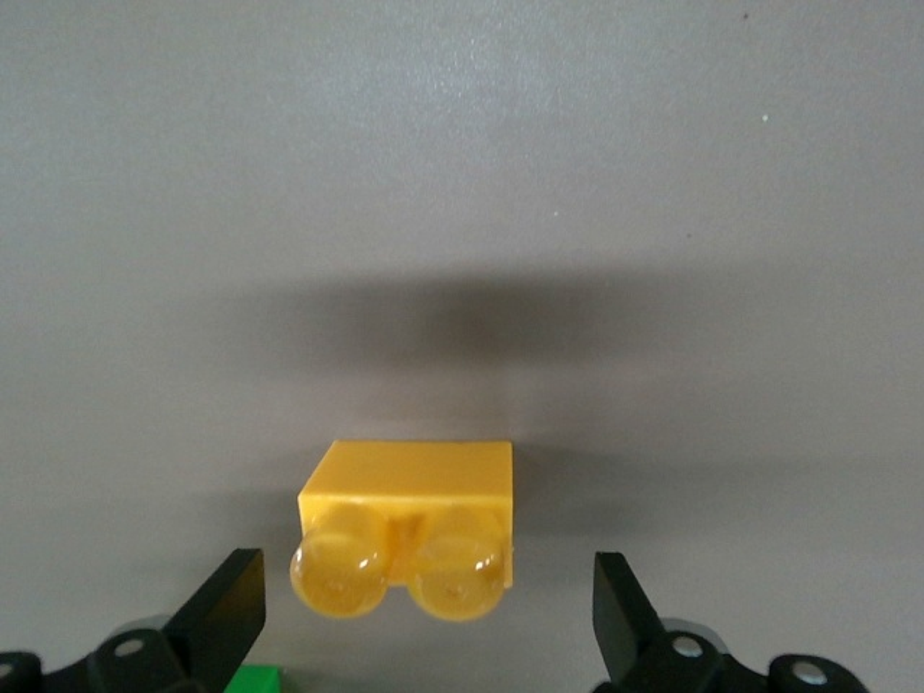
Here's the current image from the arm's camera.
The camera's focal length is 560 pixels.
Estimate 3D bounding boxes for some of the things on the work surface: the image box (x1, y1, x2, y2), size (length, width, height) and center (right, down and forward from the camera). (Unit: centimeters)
1. yellow toy block: [290, 440, 513, 621]; [6.0, 3.1, 5.5]; [-1.5, 5.2, 17.2] cm

